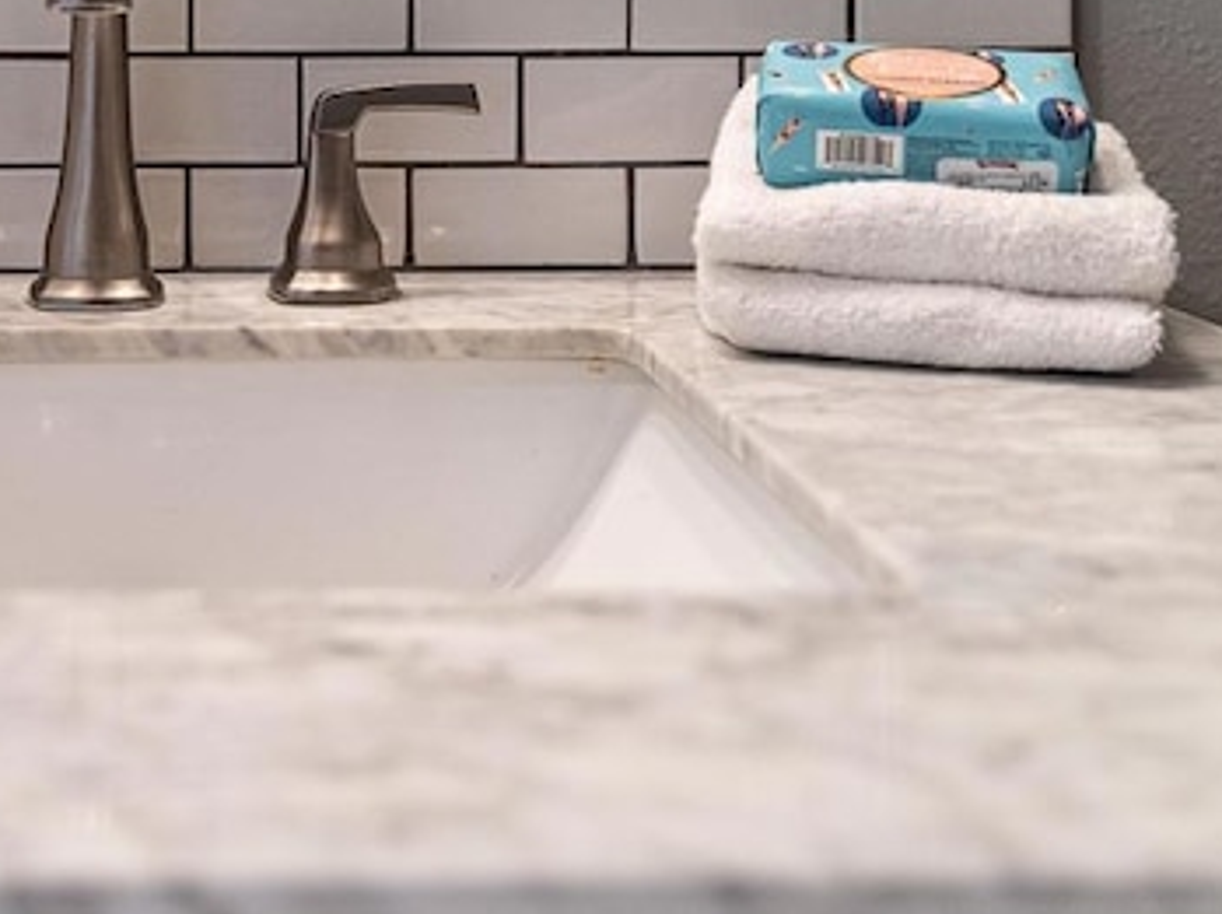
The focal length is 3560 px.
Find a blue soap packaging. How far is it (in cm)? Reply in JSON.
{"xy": [922, 117], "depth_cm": 127.1}
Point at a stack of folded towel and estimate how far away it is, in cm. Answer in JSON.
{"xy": [936, 267], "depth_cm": 124.6}
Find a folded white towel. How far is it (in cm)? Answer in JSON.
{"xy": [943, 225], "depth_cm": 124.1}
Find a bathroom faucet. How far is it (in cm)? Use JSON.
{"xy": [96, 92], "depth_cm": 138.0}
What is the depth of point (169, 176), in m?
1.48
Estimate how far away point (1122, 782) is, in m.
0.85
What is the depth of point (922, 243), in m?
1.24
